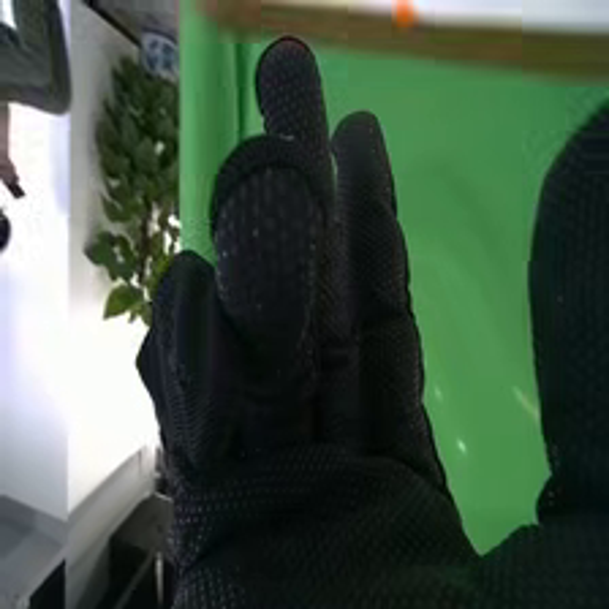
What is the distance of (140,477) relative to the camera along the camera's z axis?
302.9 centimetres

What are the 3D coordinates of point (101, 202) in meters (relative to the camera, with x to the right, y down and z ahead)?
(-1.662, -0.454, 2.465)

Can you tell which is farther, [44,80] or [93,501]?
[93,501]

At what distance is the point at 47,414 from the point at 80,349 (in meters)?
0.36

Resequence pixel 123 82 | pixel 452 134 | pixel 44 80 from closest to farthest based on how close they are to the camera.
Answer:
pixel 452 134, pixel 44 80, pixel 123 82

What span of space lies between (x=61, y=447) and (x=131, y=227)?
3.616 feet

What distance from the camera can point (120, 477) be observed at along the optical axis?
9.244ft

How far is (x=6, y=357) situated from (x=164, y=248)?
122.7 cm

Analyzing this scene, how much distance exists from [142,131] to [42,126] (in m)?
0.65

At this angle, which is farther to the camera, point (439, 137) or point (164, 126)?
point (164, 126)

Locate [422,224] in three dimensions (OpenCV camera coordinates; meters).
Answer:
(0.381, -0.144, 1.010)

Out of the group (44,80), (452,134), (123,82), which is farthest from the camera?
(123,82)

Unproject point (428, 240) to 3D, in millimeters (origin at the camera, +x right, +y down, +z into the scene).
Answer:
(398, -114, 1009)

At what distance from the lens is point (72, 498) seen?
2411mm

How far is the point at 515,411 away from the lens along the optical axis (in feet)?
3.10

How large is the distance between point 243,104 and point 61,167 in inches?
73.72

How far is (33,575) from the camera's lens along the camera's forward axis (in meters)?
2.17

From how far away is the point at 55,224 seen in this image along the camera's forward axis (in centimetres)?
225.9

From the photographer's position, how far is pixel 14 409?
237.3 cm

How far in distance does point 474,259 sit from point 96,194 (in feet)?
8.77

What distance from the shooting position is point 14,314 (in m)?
2.32

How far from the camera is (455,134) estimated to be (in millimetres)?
958

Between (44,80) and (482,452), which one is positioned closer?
(482,452)
